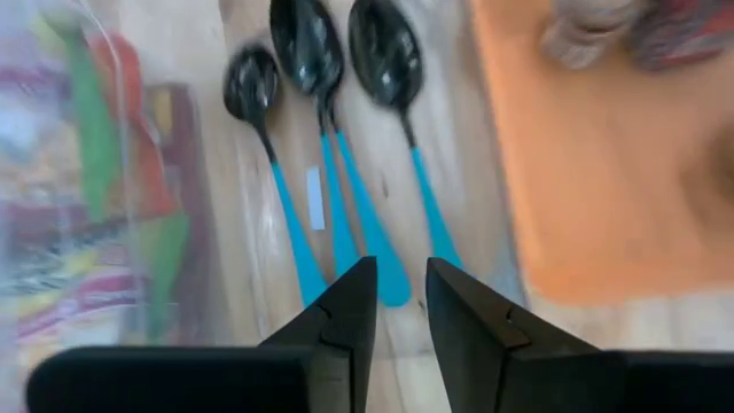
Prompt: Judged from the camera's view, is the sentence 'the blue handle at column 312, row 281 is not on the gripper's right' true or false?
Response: True.

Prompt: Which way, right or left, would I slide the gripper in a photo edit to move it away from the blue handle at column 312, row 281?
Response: Right.

